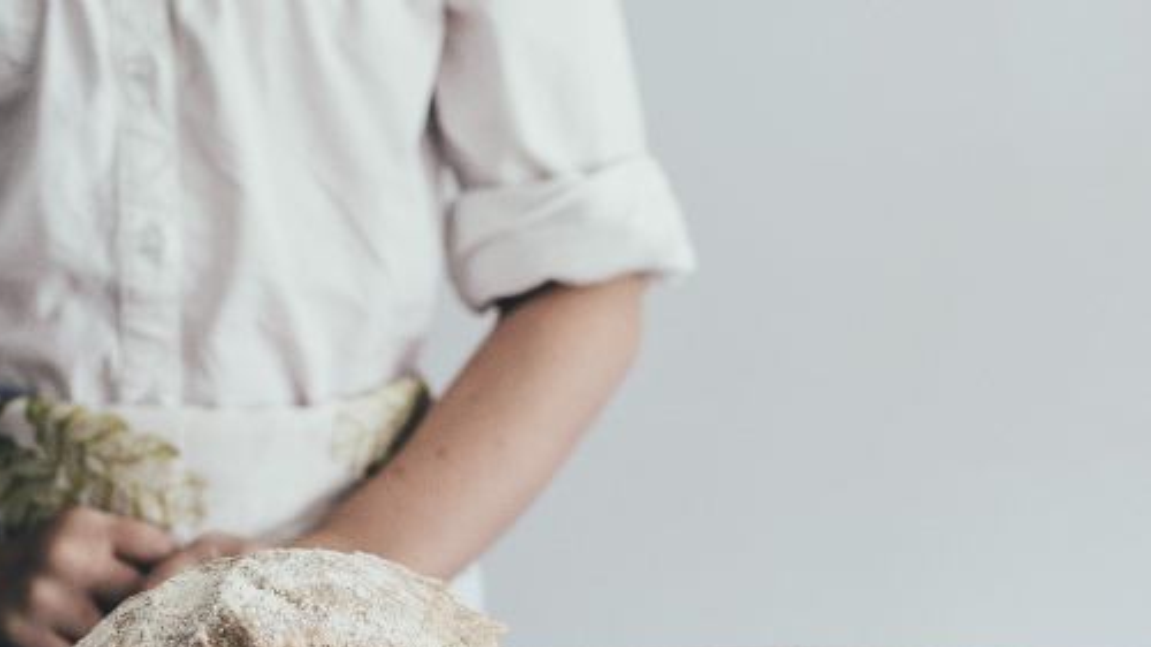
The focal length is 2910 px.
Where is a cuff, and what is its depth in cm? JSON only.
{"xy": [567, 231], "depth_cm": 166.8}
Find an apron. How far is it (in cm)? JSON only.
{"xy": [118, 468], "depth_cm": 163.1}
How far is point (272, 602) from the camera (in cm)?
128.2
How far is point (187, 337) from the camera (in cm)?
165.1
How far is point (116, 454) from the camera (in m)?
1.630
